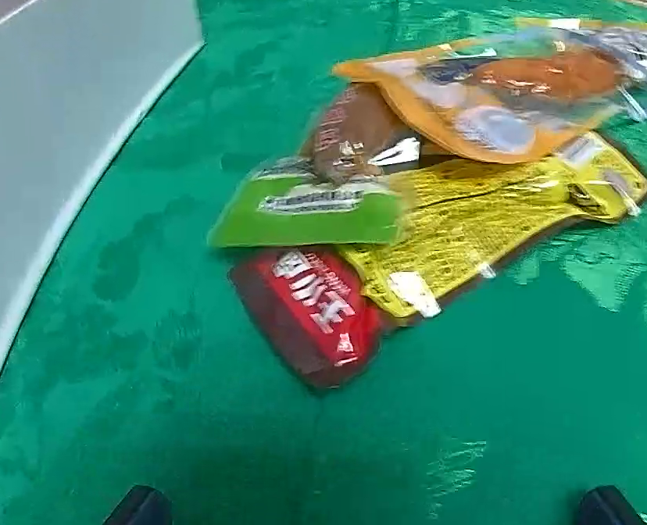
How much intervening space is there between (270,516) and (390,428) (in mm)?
39

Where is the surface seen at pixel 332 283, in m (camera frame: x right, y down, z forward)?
(0.003, 0.006, 0.144)

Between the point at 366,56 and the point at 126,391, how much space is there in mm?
242

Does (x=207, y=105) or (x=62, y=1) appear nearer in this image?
(x=62, y=1)

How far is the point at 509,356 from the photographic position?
13.1 centimetres

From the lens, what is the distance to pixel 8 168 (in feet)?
0.54

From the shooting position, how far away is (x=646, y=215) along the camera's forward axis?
0.552 feet

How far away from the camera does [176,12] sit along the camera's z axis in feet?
0.96

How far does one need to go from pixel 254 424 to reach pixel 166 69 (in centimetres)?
25.3

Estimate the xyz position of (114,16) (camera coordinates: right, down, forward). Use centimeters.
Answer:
(-11.6, -14.0, 22.6)

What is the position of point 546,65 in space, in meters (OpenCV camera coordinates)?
(0.108, -0.105, 0.212)

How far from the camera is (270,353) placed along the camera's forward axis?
0.14 metres

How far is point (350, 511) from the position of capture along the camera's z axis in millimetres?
106

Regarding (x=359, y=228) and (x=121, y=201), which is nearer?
(x=359, y=228)

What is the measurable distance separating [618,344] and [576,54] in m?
0.18

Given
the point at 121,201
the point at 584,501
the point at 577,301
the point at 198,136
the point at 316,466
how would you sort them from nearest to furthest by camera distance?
the point at 584,501 → the point at 316,466 → the point at 577,301 → the point at 121,201 → the point at 198,136

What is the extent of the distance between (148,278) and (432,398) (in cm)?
10.9

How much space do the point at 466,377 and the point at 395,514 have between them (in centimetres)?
4.4

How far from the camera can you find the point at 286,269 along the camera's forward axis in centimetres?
15.2

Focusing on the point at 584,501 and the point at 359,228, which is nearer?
the point at 584,501

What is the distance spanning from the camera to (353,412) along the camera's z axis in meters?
0.12

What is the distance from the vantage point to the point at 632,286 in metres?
0.14

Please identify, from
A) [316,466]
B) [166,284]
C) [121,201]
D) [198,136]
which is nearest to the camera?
[316,466]
